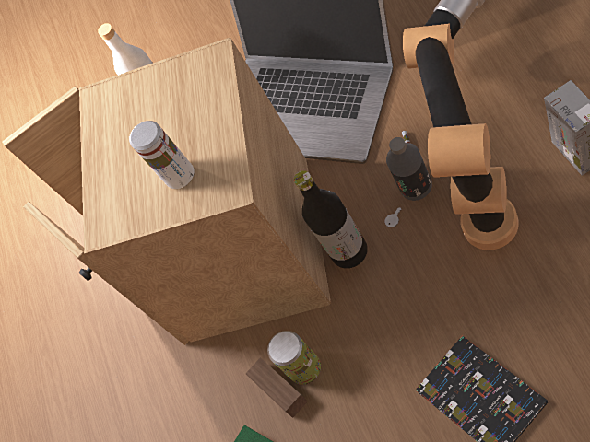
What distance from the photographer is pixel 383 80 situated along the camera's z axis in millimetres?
2063

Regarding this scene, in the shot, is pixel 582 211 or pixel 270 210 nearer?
pixel 270 210

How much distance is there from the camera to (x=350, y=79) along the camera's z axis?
6.858ft

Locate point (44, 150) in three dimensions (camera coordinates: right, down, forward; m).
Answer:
(-0.468, -0.132, 1.807)

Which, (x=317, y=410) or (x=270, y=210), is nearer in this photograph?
(x=270, y=210)

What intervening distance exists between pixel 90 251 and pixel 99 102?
0.978 feet

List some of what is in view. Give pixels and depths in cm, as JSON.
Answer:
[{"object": "bottle", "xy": [408, 169], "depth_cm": 182.1}, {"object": "block", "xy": [277, 388], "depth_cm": 178.7}]

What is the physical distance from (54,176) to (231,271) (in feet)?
1.40

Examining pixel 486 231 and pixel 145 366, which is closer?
pixel 486 231

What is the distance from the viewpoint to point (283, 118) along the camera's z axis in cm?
210.3

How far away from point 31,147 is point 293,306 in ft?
1.88

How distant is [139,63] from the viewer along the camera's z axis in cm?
205.9

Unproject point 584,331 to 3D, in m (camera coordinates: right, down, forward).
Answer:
(0.507, 0.195, 1.697)

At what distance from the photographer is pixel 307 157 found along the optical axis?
2045 millimetres

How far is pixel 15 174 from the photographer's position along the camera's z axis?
7.542ft

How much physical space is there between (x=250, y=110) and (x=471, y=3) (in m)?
0.54

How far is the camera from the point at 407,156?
1.81 meters

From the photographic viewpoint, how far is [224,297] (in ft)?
5.87
